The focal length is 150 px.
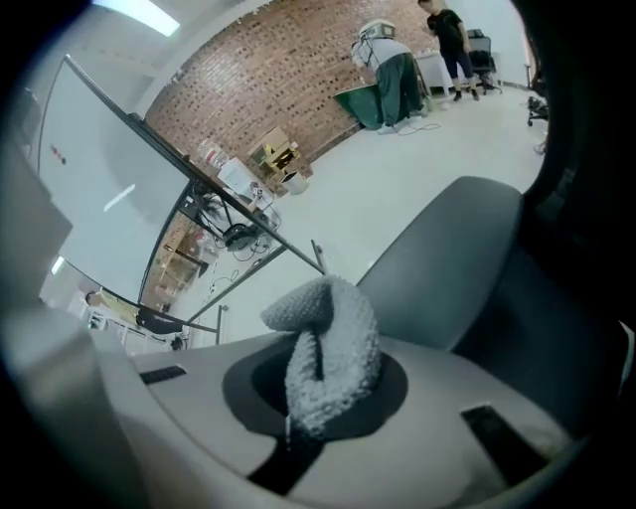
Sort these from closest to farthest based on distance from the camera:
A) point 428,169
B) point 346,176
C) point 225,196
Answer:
point 225,196, point 428,169, point 346,176

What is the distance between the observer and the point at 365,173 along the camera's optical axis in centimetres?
145.1

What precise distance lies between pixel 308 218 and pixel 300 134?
165.5cm

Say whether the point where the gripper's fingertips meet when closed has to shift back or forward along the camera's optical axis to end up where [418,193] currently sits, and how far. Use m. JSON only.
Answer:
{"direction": "forward", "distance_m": 0.850}

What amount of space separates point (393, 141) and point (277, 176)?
5.467 feet

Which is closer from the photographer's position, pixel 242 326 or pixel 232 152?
pixel 242 326

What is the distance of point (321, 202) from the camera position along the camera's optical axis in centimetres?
160.7

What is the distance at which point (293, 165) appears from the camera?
201.9cm

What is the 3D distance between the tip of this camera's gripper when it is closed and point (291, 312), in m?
0.038

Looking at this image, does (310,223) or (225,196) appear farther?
(310,223)

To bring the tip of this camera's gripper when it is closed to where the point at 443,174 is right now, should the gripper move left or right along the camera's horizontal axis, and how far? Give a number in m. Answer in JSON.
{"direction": "right", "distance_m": 0.994}

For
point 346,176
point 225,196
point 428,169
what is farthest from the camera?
point 346,176

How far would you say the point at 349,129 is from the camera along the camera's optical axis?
215.1 centimetres

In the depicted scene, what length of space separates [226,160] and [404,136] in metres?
2.513

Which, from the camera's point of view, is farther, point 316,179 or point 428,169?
point 316,179

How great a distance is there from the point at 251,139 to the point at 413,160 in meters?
2.303

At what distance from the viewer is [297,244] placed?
1.433 meters

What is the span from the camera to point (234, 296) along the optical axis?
1689mm

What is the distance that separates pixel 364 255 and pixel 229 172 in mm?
2229

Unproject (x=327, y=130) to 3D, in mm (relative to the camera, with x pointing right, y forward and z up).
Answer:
(152, 2118, 2031)

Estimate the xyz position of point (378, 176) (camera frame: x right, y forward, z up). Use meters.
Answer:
(0.579, 1.308, 0.726)

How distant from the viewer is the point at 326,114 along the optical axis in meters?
1.927

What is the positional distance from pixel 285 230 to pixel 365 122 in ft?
6.555

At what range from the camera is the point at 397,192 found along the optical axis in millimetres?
1076

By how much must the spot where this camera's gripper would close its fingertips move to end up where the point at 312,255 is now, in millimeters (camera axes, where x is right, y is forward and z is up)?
(-42, 1128, 14)

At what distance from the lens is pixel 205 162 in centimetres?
193.2

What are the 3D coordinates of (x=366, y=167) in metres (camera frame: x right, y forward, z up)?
(0.532, 1.498, 0.933)
